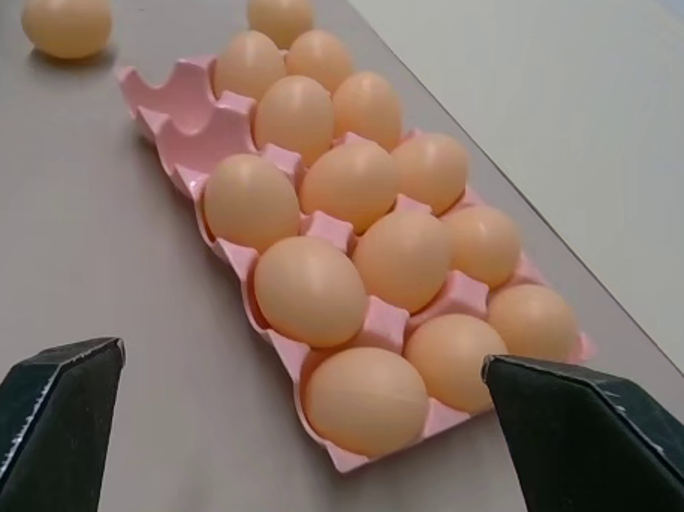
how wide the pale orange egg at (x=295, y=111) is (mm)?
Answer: 38 millimeters
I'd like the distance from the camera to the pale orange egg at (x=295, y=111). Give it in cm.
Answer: 27.9 centimeters
